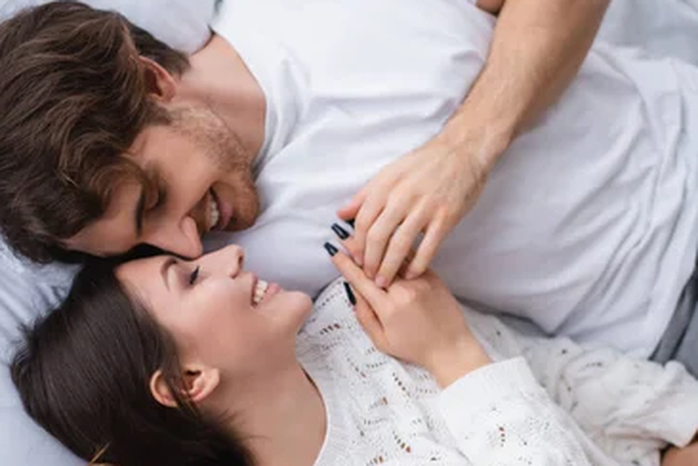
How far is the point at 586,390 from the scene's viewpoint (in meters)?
1.30

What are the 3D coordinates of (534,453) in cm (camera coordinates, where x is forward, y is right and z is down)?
(112, 20, 24)

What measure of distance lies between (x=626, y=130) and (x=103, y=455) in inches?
31.0

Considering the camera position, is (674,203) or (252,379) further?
(674,203)

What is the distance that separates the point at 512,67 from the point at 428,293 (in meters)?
0.30

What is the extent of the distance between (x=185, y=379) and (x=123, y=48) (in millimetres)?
387

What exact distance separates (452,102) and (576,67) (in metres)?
0.18

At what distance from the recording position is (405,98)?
4.15ft

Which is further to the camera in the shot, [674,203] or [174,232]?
[674,203]

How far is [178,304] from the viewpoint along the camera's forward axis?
3.68 feet

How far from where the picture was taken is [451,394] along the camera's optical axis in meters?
1.18

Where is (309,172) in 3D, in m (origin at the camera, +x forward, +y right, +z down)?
(1.26, -0.05, -0.07)

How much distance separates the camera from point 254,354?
114 centimetres

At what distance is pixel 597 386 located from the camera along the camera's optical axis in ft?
4.27

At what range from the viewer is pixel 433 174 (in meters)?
1.19

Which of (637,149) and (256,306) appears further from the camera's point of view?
(637,149)

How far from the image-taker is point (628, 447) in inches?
50.8

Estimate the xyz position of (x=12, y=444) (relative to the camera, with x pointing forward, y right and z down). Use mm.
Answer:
(1131, -379, 237)

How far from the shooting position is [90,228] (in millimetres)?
1127

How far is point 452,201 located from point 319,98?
0.22m

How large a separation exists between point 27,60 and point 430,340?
559 mm
